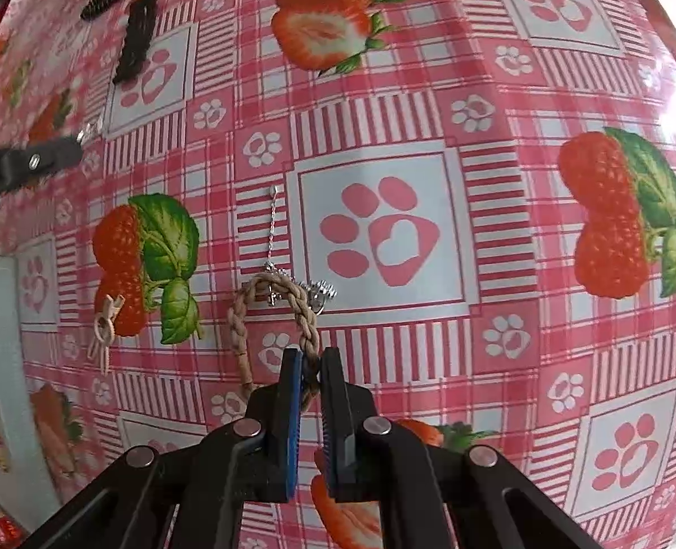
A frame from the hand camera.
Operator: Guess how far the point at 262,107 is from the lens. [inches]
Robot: approx. 6.1 inches
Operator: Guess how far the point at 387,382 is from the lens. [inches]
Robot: approx. 5.5 inches
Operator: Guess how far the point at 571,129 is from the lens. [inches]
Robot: approx. 4.8 inches
